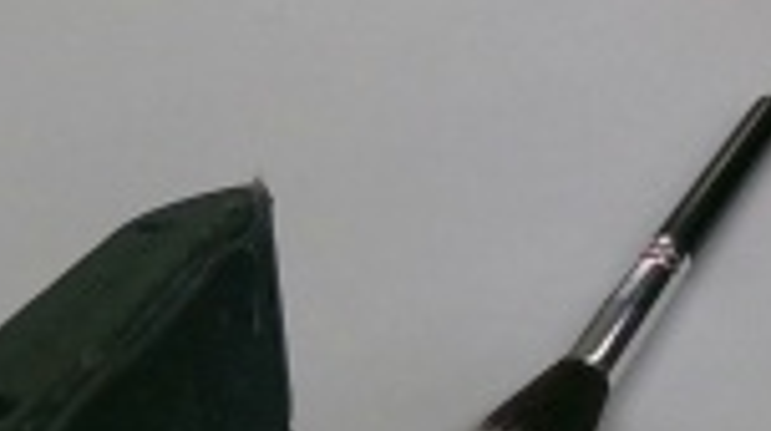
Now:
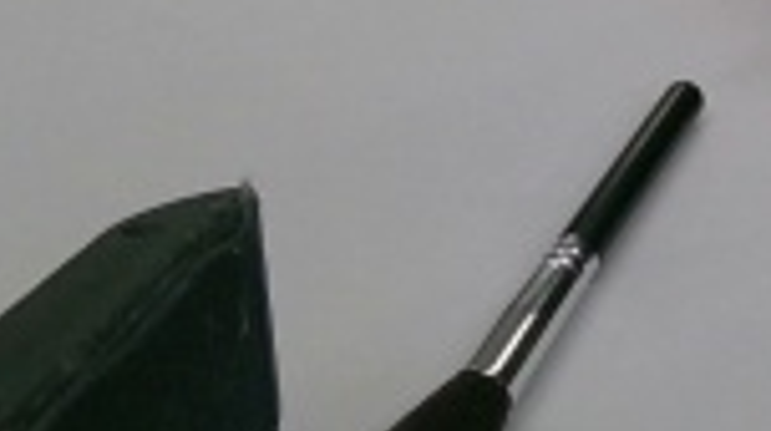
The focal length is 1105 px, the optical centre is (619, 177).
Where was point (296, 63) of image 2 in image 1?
[396, 64]
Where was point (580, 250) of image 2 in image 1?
[675, 251]
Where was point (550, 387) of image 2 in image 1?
[646, 376]
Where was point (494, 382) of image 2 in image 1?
[594, 369]
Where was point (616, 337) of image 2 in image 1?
[707, 334]
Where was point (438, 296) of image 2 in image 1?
[536, 288]
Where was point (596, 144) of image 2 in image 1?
[684, 152]
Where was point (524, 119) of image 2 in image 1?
[616, 125]
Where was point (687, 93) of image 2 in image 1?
out of view
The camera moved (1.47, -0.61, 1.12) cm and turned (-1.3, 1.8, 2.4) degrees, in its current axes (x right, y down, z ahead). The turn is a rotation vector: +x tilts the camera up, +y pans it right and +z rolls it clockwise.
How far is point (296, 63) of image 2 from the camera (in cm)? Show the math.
In image 1: (396, 64)
Lens distortion: small
Without the rotation = (396, 64) rotated by (1.3, -1.8, -2.4) degrees = (354, 48)
Disparity in x = 354 − 296 = 58 px
Pixels from centre = 354 − 619 = -265 px
Depth = (focal length × move right − pixels from centre × move ahead) ÷ disparity = (1105 × 1.47 − (-265) × 1.12) ÷ 58 = (1624.35 − (-296.8)) ÷ 58 = 1921.15 ÷ 58 = 33.1 cm
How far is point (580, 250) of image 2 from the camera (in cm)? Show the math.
In image 1: (675, 251)
Lens distortion: small
Without the rotation = (675, 251) rotated by (1.3, -1.8, -2.4) degrees = (643, 224)
Disparity in x = 643 − 580 = 63 px
Pixels from centre = 643 − 619 = 24 px
Depth = (focal length × move right − pixels from centre × move ahead) ÷ disparity = (1105 × 1.47 − 24 × 1.12) ÷ 63 = (1624.35 − 26.88) ÷ 63 = 1597.47 ÷ 63 = 25.4 cm
